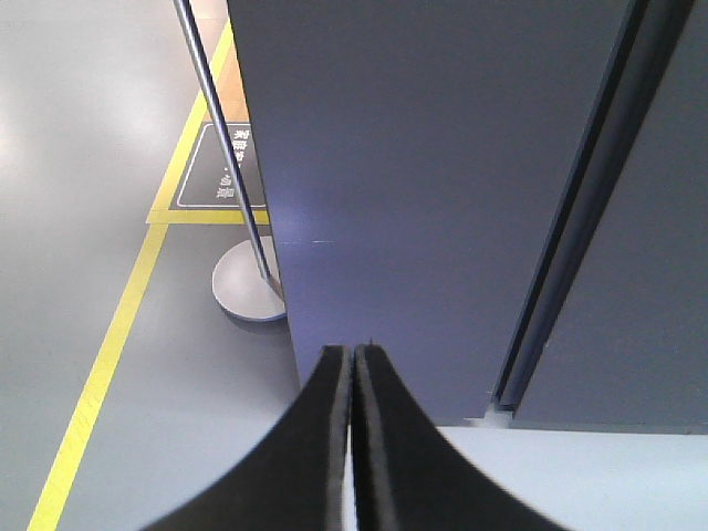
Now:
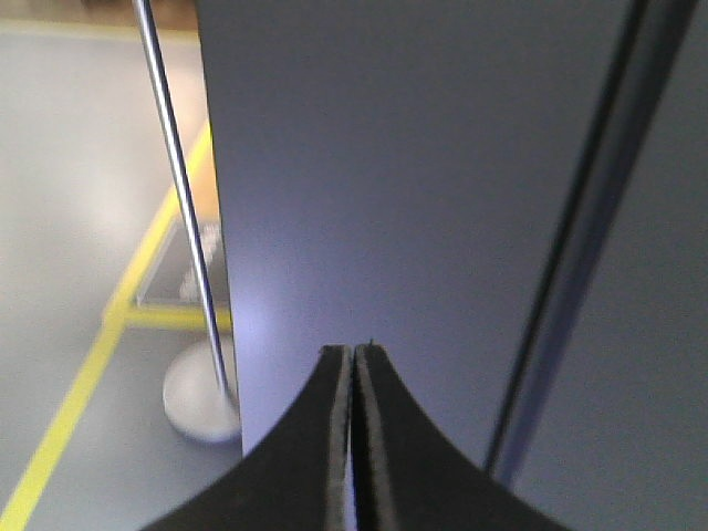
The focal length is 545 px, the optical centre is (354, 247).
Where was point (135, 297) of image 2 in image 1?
[175, 197]
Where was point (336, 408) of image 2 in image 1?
on the gripper
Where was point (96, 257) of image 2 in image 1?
[134, 163]
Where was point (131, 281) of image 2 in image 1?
[171, 185]
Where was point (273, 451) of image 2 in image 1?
on the gripper
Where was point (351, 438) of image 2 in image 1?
on the gripper
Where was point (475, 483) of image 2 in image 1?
on the gripper
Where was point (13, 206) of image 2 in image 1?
[46, 118]
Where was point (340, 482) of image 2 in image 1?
on the gripper
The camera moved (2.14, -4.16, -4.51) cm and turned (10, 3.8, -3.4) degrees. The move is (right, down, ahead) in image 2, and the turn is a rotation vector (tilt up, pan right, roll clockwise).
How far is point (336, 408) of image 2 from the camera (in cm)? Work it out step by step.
Same point in image 1: it moves with the camera, so can't triangulate
Depth ≈ 9.0 cm
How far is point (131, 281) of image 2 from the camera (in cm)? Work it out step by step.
Same point in image 1: (171, 185)
Lens distortion: small
Corrected for the turn = (171, 185) rotated by (-10, -3.8, 3.4) degrees = (132, 268)
Shift in y = 268 - 281 = -13 px
Pixels from centre = 268 - 247 = 21 px
Depth = (focal length × move down - pixels from centre × move ahead) / shift = (545 × (-4.16) - 21 × (-4.51)) / (-13) = (-2267.2 - (-94.71)) / (-13) = -2172.49 / (-13) = 167.1 cm
